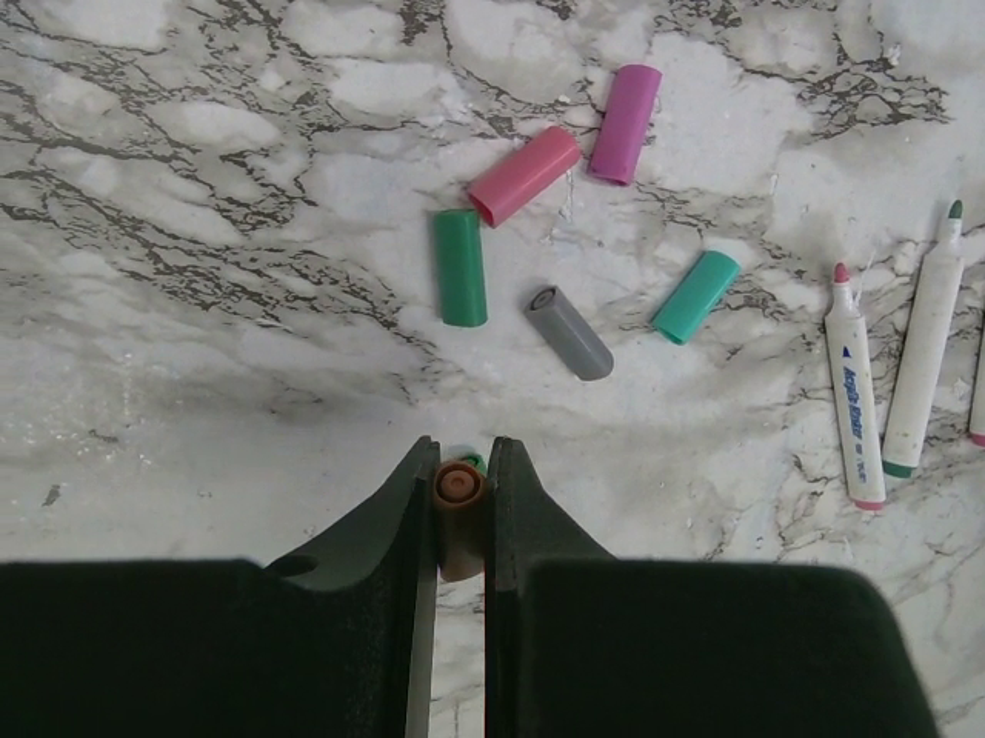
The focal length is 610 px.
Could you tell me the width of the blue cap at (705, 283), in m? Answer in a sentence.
The real-world width of the blue cap at (705, 283) is close to 0.012 metres.

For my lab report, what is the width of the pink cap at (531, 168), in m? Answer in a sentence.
The breadth of the pink cap at (531, 168) is about 0.012 metres.

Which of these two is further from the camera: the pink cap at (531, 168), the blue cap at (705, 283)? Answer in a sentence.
From the camera's viewpoint, the farther of the pink cap at (531, 168) and the blue cap at (705, 283) is the blue cap.

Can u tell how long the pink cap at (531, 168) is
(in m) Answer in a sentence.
Judging from the image, the pink cap at (531, 168) is about 0.032 metres long.

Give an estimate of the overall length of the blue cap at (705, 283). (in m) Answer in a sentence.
The estimated length of the blue cap at (705, 283) is 0.031 metres.

